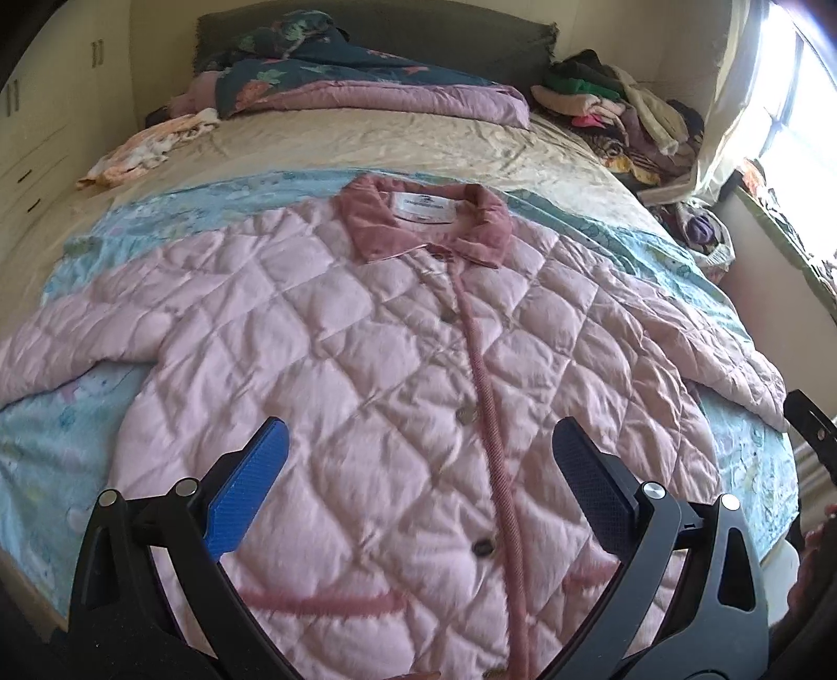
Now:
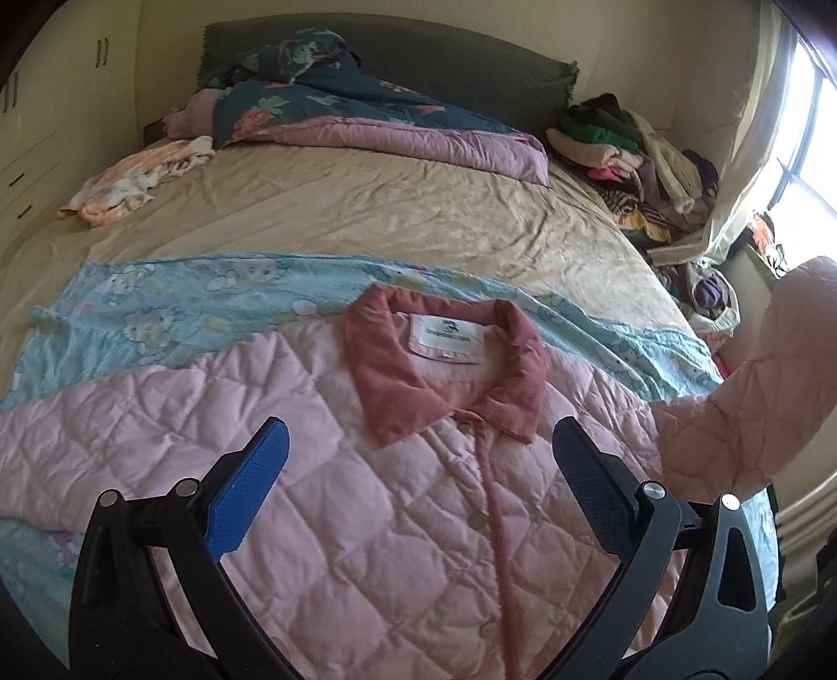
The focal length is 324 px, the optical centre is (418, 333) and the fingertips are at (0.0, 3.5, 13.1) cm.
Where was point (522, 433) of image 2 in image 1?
[488, 261]
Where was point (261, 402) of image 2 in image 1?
[269, 243]
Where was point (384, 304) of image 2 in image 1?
[370, 181]
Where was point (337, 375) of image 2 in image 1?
[331, 222]
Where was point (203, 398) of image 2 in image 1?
[221, 247]
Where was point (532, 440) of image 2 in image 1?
[498, 267]
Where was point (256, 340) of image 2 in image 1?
[266, 211]
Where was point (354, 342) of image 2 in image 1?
[345, 202]
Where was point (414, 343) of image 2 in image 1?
[395, 208]
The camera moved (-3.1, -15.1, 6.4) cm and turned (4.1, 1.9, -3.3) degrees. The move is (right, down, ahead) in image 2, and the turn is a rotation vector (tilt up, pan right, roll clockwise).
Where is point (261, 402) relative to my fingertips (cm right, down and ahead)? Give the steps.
In image 1: (269, 243)
Lens distortion: too large to triangulate
Depth ≈ 26.5 cm
Right of the camera ≈ -14.2 cm
Down from the camera ≈ 6.3 cm
From the fingertips = (right, down, depth) − fingertips = (-14.2, 6.3, 26.5) − (0.0, 3.5, 13.1) = (-14.2, 2.8, 13.4) cm
Between the fingers? no
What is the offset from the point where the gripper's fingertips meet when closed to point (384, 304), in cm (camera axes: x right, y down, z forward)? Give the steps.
In image 1: (370, 181)
Lens distortion: too large to triangulate
Depth ≈ 35.3 cm
Right of the camera = (x − centre x) × depth ÷ focal length = (384 − 418) × 35.3 ÷ 324 = -3.7 cm
Down from the camera = (y − centre y) × depth ÷ focal length = (304 − 333) × 35.3 ÷ 324 = -3.2 cm
From the fingertips = (right, down, depth) − fingertips = (-3.7, -3.2, 35.3) − (0.0, 3.5, 13.1) = (-3.7, -6.7, 22.2) cm
Between the fingers? no
